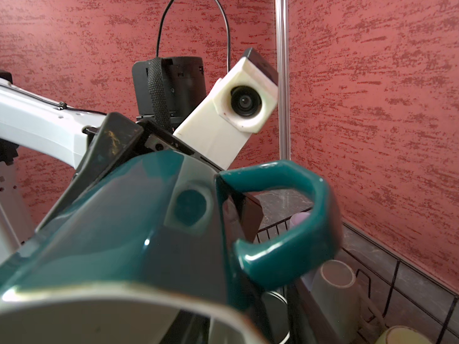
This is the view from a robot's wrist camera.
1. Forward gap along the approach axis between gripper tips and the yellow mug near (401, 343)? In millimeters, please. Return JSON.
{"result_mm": 70}
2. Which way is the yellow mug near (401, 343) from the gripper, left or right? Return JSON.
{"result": "right"}
